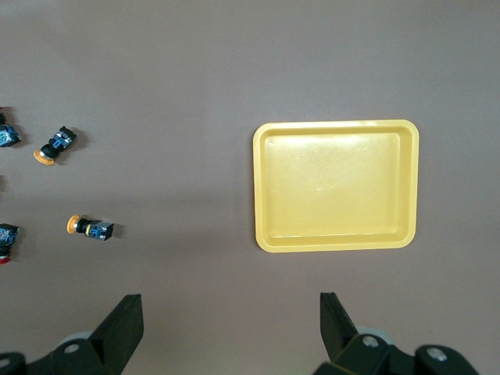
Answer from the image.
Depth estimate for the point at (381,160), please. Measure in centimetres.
63.1 cm
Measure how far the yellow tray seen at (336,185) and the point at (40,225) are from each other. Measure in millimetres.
634 mm
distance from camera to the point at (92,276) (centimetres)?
65.5 cm
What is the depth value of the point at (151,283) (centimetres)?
65.8 cm
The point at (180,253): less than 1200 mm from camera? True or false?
True
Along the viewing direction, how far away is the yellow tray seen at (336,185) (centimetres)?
63.7 cm
